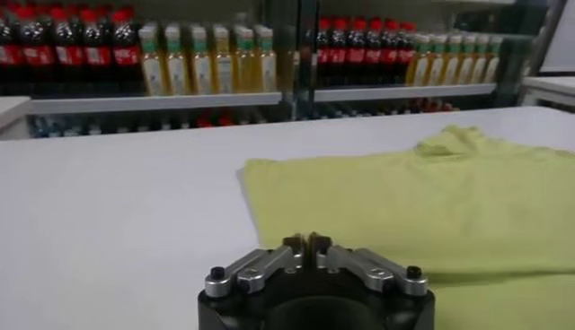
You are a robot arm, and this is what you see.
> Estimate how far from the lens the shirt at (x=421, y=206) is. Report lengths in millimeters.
325mm
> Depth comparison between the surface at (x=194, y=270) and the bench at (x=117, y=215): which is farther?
the bench at (x=117, y=215)
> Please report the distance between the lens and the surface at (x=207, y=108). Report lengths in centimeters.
111.6cm
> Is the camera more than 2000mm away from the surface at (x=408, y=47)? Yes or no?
no
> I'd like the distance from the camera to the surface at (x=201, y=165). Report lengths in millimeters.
385mm
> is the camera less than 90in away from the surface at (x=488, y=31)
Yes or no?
yes
